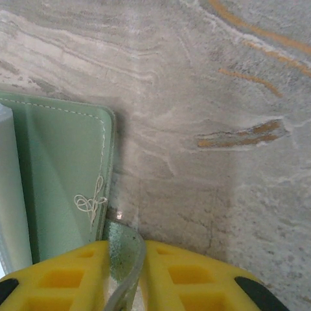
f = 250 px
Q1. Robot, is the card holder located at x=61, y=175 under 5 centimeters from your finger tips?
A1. Yep

